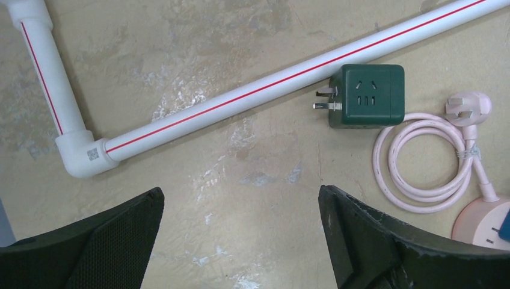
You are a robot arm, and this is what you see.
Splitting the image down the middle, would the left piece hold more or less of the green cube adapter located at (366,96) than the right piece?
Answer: less
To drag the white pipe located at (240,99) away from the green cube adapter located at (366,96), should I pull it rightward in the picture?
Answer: no
